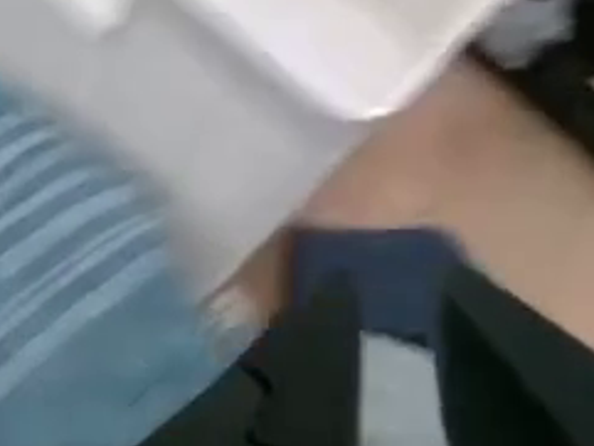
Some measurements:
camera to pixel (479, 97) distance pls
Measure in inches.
26.5 in
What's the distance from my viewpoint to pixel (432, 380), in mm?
422 mm
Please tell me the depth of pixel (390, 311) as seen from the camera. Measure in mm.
489 mm
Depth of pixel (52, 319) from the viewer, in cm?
29.5 cm
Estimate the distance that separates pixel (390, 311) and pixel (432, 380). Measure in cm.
7.4 cm
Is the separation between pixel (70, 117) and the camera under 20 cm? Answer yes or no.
No
